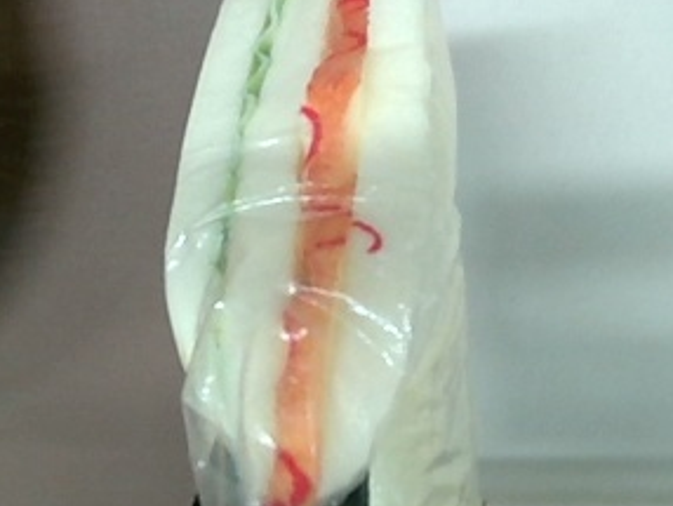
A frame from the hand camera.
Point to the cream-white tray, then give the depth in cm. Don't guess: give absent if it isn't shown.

absent

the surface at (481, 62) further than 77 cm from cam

No.

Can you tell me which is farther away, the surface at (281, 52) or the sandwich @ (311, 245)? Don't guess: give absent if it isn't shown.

The surface at (281, 52).

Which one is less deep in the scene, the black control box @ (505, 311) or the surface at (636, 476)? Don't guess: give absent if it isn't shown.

absent

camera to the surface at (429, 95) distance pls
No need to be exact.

Around 16 cm.

